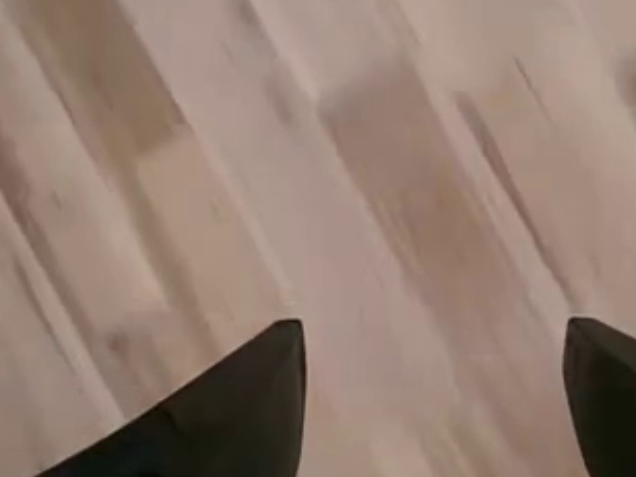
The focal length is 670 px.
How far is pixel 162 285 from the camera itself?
267 millimetres

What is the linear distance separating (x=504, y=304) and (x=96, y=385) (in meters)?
0.17

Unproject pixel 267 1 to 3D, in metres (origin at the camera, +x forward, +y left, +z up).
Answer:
(0.241, 0.018, 0.085)

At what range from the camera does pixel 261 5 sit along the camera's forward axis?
0.24 meters

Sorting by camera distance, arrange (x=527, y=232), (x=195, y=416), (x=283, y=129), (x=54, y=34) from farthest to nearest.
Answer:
(x=54, y=34) → (x=283, y=129) → (x=527, y=232) → (x=195, y=416)

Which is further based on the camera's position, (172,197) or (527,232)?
(172,197)

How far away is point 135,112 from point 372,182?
97 millimetres

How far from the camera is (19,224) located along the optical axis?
0.934 feet

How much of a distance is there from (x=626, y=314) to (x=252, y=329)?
0.13 metres

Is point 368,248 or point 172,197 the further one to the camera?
point 172,197

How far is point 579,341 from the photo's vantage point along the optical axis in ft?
0.32

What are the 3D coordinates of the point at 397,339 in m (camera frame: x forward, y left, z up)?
(0.239, -0.029, -0.036)

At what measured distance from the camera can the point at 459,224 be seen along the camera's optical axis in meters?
0.23

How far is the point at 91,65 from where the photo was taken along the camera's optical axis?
26.6 centimetres

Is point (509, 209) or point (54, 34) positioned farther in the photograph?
point (54, 34)

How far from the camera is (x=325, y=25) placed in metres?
0.23

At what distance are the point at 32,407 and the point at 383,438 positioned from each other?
0.15 meters

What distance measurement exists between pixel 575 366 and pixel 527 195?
0.422ft

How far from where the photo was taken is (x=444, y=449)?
0.777 ft

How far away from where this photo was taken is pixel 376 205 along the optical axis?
0.774 feet

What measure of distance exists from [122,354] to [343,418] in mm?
93

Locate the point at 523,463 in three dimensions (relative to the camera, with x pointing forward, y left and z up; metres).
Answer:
(0.228, -0.072, -0.079)

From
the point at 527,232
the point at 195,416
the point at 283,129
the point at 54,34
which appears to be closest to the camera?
the point at 195,416
